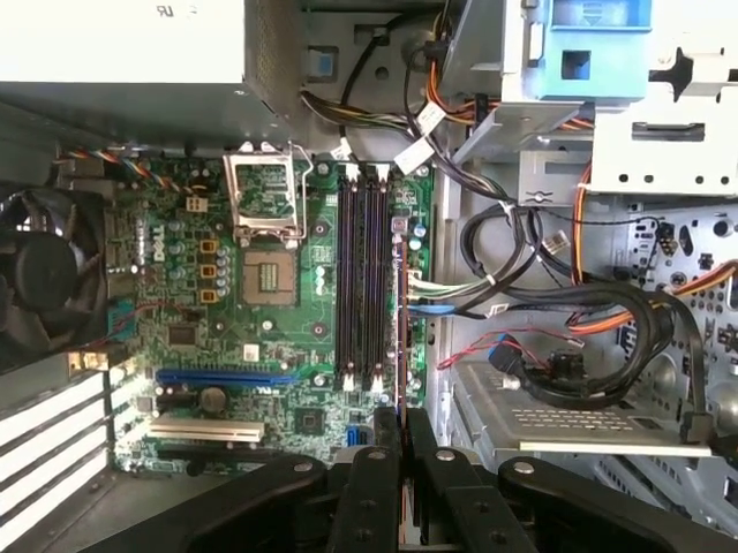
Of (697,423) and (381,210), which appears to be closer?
(697,423)

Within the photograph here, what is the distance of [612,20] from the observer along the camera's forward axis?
16.9 centimetres

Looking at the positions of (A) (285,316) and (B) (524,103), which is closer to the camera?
(B) (524,103)

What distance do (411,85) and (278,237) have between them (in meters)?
0.147

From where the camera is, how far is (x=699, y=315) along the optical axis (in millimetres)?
256

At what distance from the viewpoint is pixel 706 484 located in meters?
0.222

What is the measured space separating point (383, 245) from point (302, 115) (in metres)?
0.105

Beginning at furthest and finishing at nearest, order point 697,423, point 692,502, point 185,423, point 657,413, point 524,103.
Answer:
point 185,423, point 657,413, point 692,502, point 697,423, point 524,103

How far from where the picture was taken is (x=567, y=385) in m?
0.264

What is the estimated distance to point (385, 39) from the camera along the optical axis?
0.326 meters

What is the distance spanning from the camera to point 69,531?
0.962 feet

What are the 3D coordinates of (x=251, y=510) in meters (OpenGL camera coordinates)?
(-0.024, -0.047, -0.092)

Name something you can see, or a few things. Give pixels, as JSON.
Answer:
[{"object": "ram", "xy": [400, 347]}]

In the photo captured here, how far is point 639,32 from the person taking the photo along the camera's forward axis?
0.547 feet

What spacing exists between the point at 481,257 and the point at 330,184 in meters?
0.125

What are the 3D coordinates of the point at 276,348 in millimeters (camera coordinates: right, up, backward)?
(-70, -51, -344)

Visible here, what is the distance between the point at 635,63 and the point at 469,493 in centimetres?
16.5

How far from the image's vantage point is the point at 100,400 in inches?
13.65
